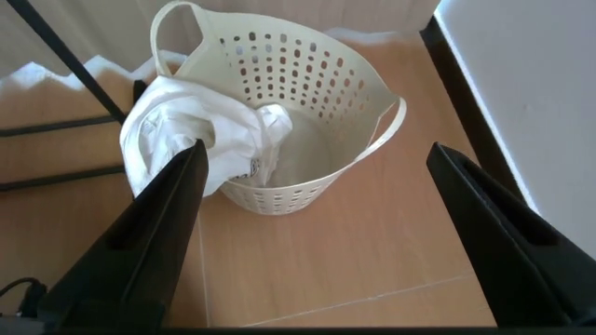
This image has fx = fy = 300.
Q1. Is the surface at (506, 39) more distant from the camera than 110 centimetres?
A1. No.

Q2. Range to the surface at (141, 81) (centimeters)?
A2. 92.2 centimetres.

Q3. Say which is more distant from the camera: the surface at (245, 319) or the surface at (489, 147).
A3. The surface at (489, 147).

